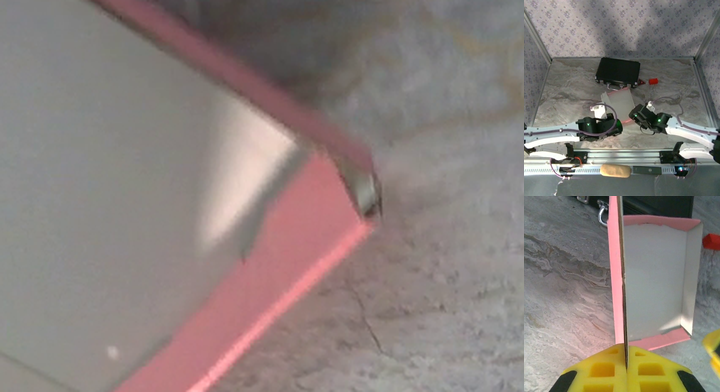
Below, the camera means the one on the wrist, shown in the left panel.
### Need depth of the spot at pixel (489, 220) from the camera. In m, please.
0.166 m

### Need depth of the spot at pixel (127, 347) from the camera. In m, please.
0.209 m

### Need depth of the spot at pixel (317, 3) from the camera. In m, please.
0.181 m

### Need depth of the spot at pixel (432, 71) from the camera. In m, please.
0.170 m

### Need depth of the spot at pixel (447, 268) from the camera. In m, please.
0.171 m

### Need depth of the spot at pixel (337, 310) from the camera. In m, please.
0.184 m

